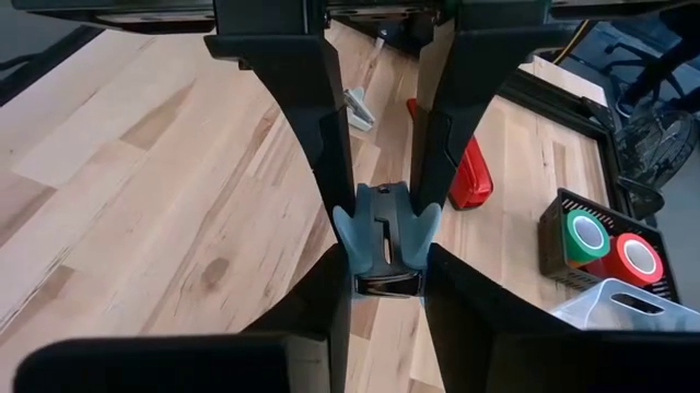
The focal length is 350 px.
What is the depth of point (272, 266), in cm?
33.3
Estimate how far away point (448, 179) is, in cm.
11.0
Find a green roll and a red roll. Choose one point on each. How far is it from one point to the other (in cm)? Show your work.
Green roll: at (586, 238), depth ≈ 40.9 cm
Red roll: at (630, 263), depth ≈ 40.7 cm
Gap across the image ≈ 5.9 cm
Depth gap = 40.9 - 40.7 = 0.2 cm
Straight-line distance = √(gap across the image² + depth gap²) = √(5.9² + 0.2²) = 5.9 cm
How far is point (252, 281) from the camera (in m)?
0.32
